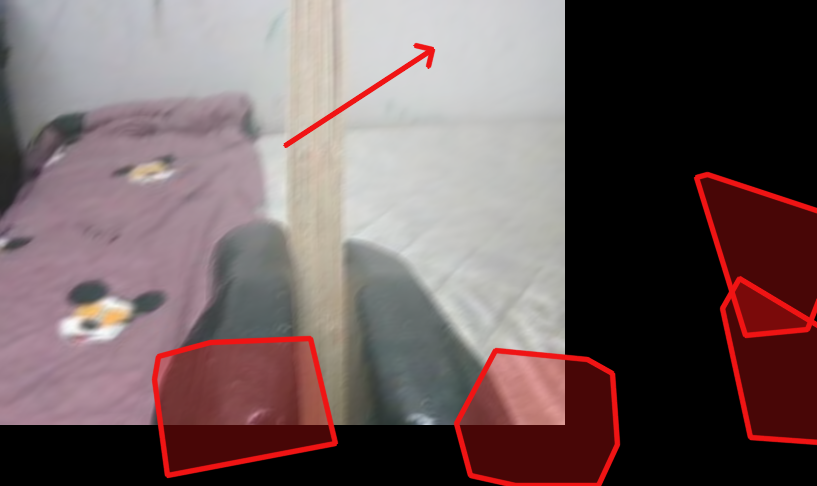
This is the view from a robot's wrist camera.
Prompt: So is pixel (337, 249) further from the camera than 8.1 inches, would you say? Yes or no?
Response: no

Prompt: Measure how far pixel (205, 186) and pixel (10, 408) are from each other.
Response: 23 inches

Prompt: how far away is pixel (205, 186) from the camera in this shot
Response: 42 inches

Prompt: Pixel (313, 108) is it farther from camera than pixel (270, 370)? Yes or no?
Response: yes

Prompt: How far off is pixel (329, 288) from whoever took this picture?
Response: 3 inches

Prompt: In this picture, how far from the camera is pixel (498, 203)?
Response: 41 inches

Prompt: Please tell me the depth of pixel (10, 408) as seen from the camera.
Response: 22 inches

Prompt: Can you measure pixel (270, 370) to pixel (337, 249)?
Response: 1 inch

